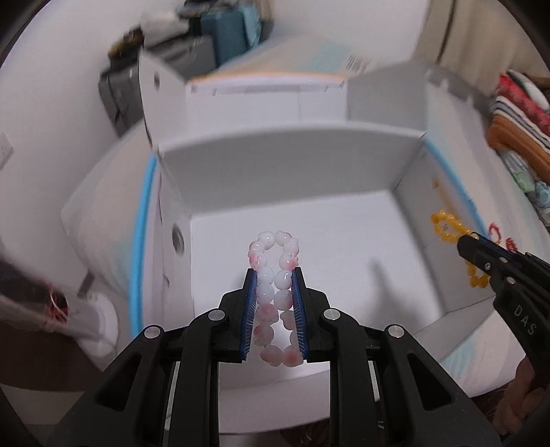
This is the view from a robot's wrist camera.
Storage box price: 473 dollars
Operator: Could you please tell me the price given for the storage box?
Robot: 473 dollars
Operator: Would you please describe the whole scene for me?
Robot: A black two-fingered gripper holds a loop of pale pink beads above an open, empty-looking white box with some blue along its edges. On the right, a hand grips a black device, and something yellow and bead-like shows near it. Folded colourful fabrics are at the upper right, and other items are blurred in the background.
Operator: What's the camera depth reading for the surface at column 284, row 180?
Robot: I'd estimate 25.4 centimetres.
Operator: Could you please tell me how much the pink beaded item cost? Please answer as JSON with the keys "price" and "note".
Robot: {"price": null, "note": "The photo doesn't show what the beaded item cost, so I can't tell."}
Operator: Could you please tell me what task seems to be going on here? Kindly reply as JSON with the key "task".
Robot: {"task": "holding a beaded item in a black gripper over an open box, perhaps to put it in or having just taken it out"}
